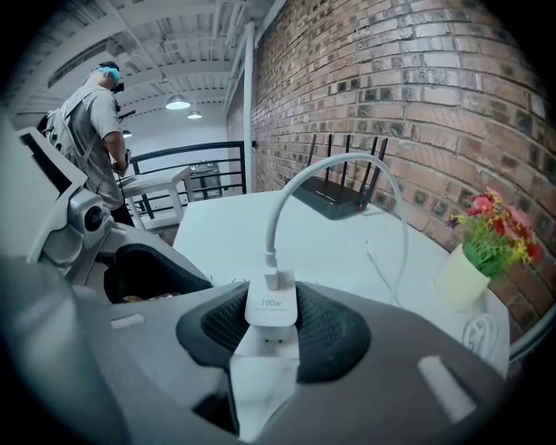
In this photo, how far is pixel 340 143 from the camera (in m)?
0.48

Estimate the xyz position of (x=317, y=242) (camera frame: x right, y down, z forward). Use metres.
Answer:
(0.078, 0.046, 0.244)

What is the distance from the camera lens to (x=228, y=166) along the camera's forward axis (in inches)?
76.90

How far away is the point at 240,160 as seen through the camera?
5.098 feet

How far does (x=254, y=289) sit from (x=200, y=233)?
223mm

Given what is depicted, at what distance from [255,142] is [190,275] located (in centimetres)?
174.3

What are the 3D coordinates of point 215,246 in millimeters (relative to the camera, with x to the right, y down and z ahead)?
(-113, 50, 226)

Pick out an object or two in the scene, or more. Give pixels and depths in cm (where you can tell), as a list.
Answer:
- white cable (286, 195)
- white charger (271, 308): 8.1 cm
- strip (263, 369)

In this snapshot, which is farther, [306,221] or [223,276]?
[306,221]

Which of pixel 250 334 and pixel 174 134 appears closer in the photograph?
pixel 250 334

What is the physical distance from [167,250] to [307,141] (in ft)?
2.57

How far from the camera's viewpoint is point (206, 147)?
1.31 m

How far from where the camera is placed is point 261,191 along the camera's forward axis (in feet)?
5.44

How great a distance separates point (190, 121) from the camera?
10.563ft

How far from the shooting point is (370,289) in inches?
6.00

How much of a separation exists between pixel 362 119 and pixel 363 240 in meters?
0.44

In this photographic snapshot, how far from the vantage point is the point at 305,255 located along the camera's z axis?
0.21 meters

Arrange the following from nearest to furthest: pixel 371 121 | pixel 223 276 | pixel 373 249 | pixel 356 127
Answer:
1. pixel 223 276
2. pixel 373 249
3. pixel 371 121
4. pixel 356 127
